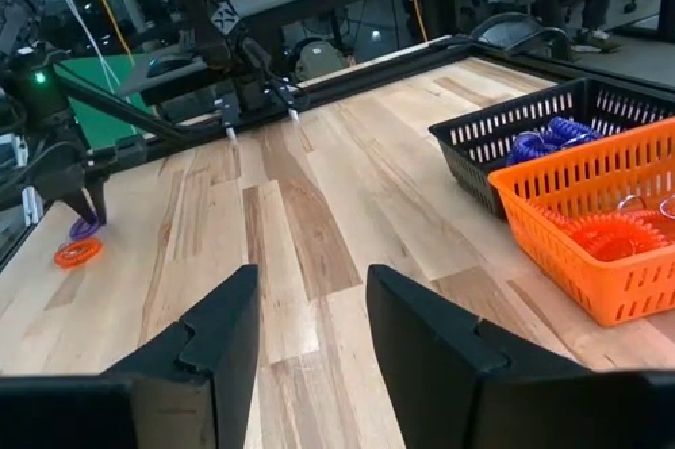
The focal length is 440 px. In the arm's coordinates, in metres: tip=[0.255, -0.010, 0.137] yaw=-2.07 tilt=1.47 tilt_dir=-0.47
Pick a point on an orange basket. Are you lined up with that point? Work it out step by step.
Orange basket: pixel (644, 162)
Going straight down, the gripper lands: below the picture
Error right in the picture ≈ 0.220 m
Error up in the picture ≈ 0.196 m
Picture right, in the arm's axes = (cos(yaw), sin(yaw)) = (cos(-2.07), sin(-2.07)) = (-0.479, -0.878)
Picture up, in the arm's axes = (-sin(yaw), cos(yaw)) = (0.878, -0.479)
Move = error right · picture right + error up · picture up = 0.220 · (-0.479, -0.878) + 0.196 · (0.878, -0.479) = (0.067, -0.287) m
New position = tip + move = (0.255, -0.010) + (0.067, -0.287) = (0.322, -0.297) m
Length of the move = √(0.067² + (-0.287)²) = 0.295 m
Lined up (within 0.02 m)? 0.295 ≥ 0.02, so no
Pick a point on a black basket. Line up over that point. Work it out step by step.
Black basket: pixel (612, 108)
Going straight down, the gripper lands: below the picture
Error right in the picture ≈ 0.253 m
Error up in the picture ≈ 0.282 m
Picture right, in the arm's axes = (cos(yaw), sin(yaw)) = (cos(-2.07), sin(-2.07)) = (-0.479, -0.878)
Picture up, in the arm's axes = (-sin(yaw), cos(yaw)) = (0.878, -0.479)
Move = error right · picture right + error up · picture up = 0.253 · (-0.479, -0.878) + 0.282 · (0.878, -0.479) = (0.126, -0.357) m
New position = tip + move = (0.255, -0.010) + (0.126, -0.357) = (0.381, -0.367) m
Length of the move = √(0.126² + (-0.357)²) = 0.379 m
Lined up before the move (within 0.02 m)? 0.379 ≥ 0.02, so no
